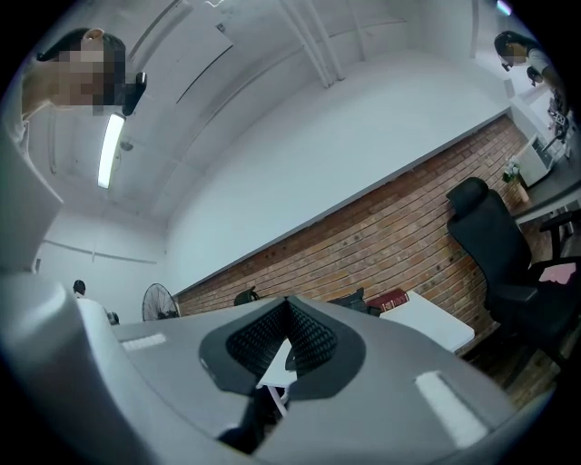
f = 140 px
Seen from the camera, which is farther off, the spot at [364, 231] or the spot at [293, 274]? Ranking the spot at [364, 231] and the spot at [293, 274] by depth, the farther comes out as the spot at [293, 274].
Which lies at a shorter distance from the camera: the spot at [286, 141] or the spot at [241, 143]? Of the spot at [241, 143] and the spot at [286, 141], the one nearer the lens is the spot at [286, 141].
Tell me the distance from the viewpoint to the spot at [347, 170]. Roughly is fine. Judging by eye, the spot at [347, 170] is 83 centimeters from the camera.
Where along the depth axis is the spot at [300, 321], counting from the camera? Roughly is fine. Measured from the camera, the spot at [300, 321] is 9 centimeters away.
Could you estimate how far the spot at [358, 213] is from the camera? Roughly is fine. The spot at [358, 213] has a depth from the camera of 87 centimeters.
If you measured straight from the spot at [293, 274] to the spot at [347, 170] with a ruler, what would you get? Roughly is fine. The spot at [347, 170] lies at a distance from the spot at [293, 274] of about 84 centimeters.
